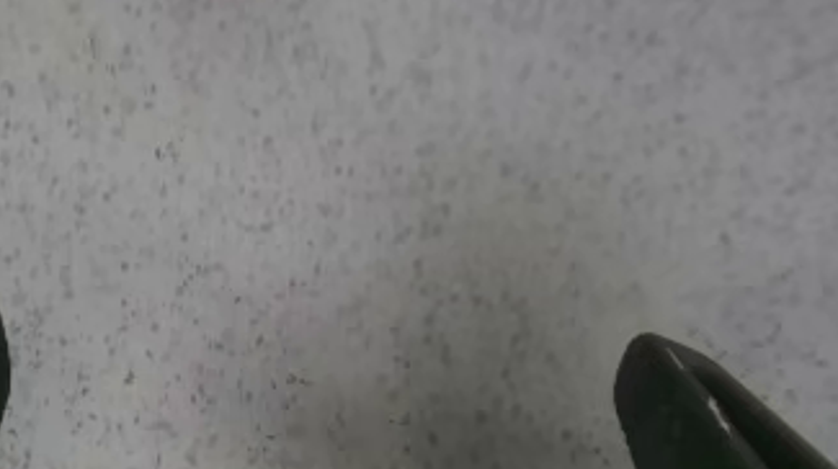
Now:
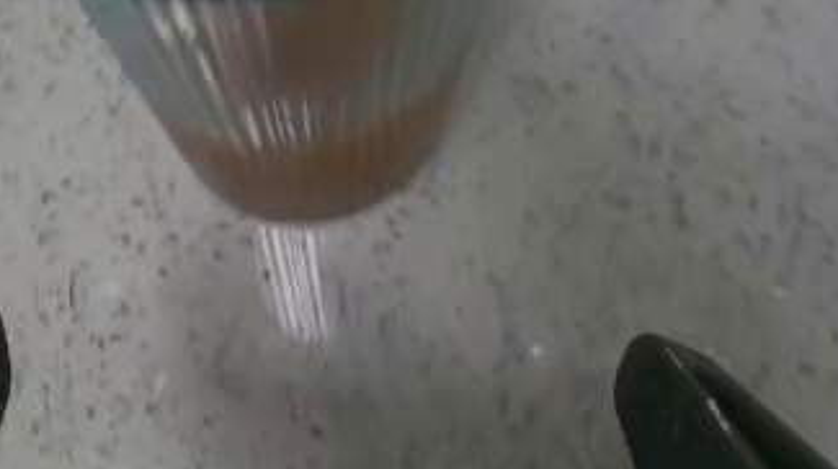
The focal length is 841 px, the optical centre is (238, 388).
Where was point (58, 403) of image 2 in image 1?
[74, 110]
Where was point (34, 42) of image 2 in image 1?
out of view
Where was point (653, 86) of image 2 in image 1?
out of view
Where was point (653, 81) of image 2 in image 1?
out of view
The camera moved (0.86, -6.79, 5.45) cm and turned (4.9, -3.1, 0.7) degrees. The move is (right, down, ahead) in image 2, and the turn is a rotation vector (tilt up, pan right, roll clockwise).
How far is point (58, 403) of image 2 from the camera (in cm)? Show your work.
Match in image 1: (74, 110)
Lens distortion: small
Corrected for the turn = (74, 110) rotated by (-4.9, 3.1, -0.7) degrees = (121, 192)
Disparity in y = 192 − 403 = -211 px
Pixels from centre = 192 − 388 = -196 px
Depth = (focal length × move down − pixels from centre × move ahead) / disparity = (841 × (-6.79) − (-196) × 5.45) / (-211) = (-5710.39 − (-1068.2)) / (-211) = -4642.19 / (-211) = 22.0 cm
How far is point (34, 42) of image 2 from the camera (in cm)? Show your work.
Match in image 1: out of view, so can't triangulate
Depth by eye ≈ 23.6 cm
